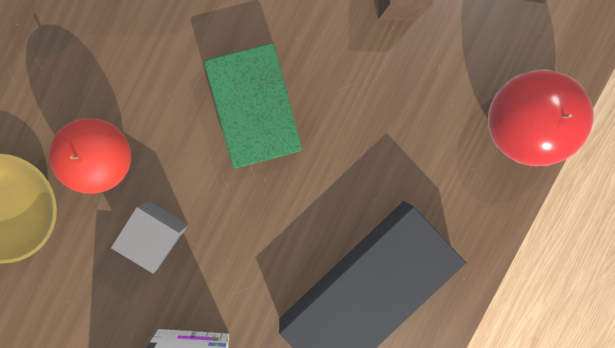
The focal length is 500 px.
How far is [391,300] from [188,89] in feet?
0.869

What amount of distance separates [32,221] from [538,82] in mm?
460

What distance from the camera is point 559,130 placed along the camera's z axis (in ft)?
1.325

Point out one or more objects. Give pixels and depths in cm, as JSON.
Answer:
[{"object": "sponge", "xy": [253, 105], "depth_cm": 44.3}, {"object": "cube", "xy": [149, 236], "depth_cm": 42.9}, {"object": "box", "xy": [373, 286], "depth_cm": 44.3}]

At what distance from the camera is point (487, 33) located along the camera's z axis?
0.472 m

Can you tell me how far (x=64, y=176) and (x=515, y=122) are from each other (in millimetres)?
372

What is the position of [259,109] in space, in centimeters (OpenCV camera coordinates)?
(-4.3, -5.7, 44.3)

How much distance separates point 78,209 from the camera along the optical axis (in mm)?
466

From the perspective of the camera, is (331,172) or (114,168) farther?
(331,172)

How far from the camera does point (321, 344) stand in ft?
1.458

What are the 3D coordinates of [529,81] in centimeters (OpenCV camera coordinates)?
(18.3, -7.7, 41.6)

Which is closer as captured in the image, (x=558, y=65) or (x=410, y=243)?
(x=410, y=243)

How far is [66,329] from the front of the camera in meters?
0.473

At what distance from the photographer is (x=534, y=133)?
0.408 meters

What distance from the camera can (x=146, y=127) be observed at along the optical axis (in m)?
0.464

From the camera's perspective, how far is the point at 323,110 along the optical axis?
0.470m

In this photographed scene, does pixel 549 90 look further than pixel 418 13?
No

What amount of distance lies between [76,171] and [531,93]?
1.229 feet
